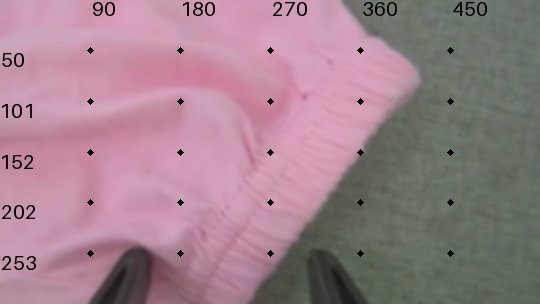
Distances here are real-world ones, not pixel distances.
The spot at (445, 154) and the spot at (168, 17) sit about 9.5 cm from each other.
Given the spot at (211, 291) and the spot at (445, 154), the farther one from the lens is the spot at (445, 154).
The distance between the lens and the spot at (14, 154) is 12.1 cm.
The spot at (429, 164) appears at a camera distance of 13.5 cm.
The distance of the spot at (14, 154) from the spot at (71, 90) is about 2.7 cm.
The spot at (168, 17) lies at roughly 12.8 cm from the camera.
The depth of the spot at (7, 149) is 12.1 cm.
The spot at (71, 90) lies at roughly 12.1 cm from the camera.
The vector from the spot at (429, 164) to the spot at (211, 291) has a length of 7.8 cm.
